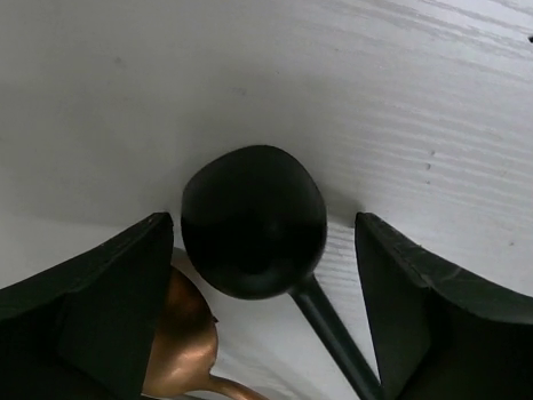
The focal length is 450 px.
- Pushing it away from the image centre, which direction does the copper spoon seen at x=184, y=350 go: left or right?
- Left
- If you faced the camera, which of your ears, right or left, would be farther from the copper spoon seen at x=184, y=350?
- Left
